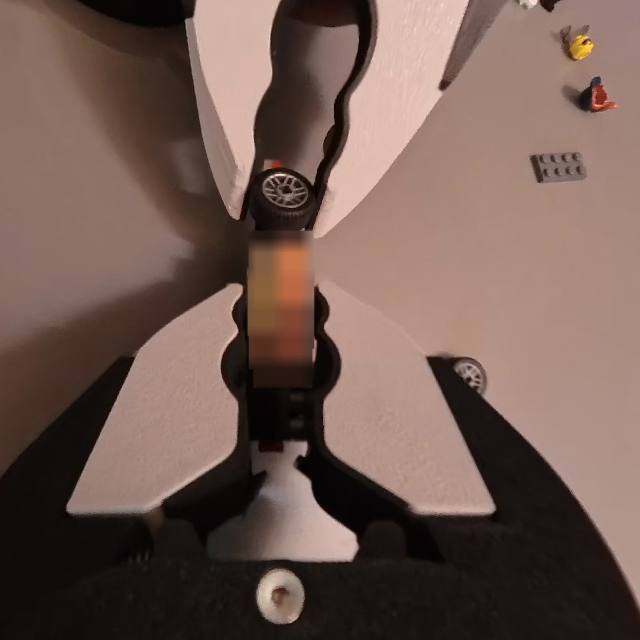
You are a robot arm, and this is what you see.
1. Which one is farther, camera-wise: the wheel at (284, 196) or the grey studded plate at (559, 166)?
The grey studded plate is the more distant one.
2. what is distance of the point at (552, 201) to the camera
Estimated at 23.7 cm.
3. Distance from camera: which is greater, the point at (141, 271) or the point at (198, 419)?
The more distant is the point at (141, 271).
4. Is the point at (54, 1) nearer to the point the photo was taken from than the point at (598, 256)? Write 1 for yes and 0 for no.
1
